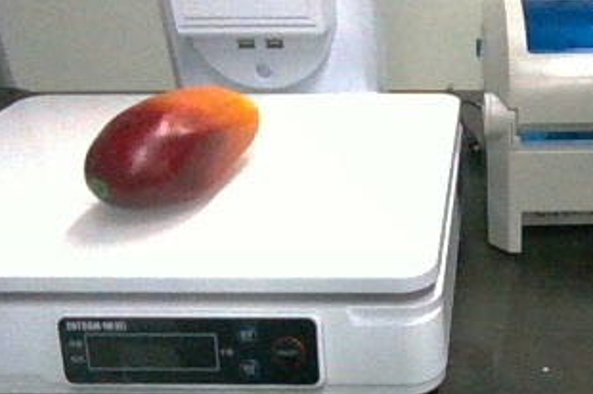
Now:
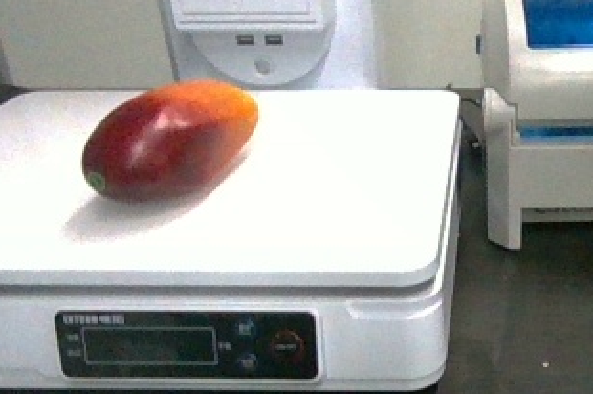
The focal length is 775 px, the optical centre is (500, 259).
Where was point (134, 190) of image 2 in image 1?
[136, 197]
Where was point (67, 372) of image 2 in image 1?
[71, 377]
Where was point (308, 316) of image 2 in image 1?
[310, 322]
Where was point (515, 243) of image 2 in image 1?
[516, 247]
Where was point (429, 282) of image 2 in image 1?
[429, 288]
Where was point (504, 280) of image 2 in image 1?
[504, 284]
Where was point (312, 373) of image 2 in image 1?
[314, 379]
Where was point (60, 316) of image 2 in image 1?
[63, 323]
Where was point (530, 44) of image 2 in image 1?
[530, 49]
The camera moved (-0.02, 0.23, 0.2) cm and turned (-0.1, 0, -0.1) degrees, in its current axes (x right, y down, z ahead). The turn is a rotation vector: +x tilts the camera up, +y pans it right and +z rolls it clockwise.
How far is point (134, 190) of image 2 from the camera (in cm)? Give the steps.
Match in image 1: (136, 197)
Lens distortion: small
Corrected for the turn = (136, 197) rotated by (0.1, 0, 0.1) degrees = (136, 195)
Parallax in y = 195 - 190 = 5 px, too small to triangulate
Depth ≈ 39.7 cm
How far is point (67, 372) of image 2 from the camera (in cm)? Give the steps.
Match in image 1: (71, 377)
Lens distortion: small
Corrected for the turn = (71, 377) rotated by (0.1, 0, 0.1) degrees = (71, 375)
Parallax in x = 71 - 67 = 4 px, too small to triangulate
Depth ≈ 38.2 cm
